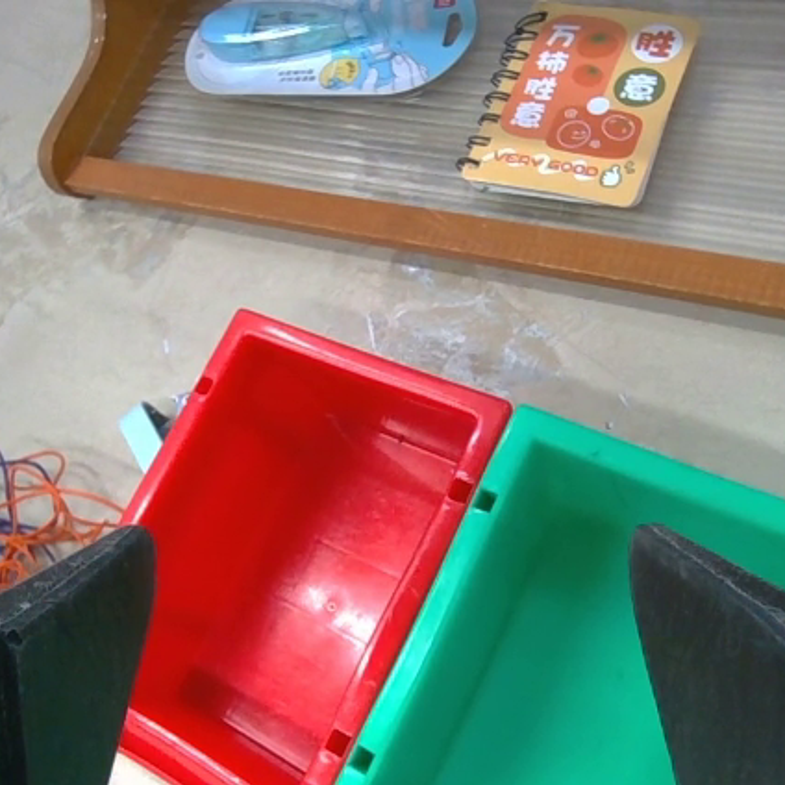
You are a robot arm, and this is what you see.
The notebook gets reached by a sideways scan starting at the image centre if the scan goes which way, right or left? right
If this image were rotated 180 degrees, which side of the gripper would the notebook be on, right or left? left
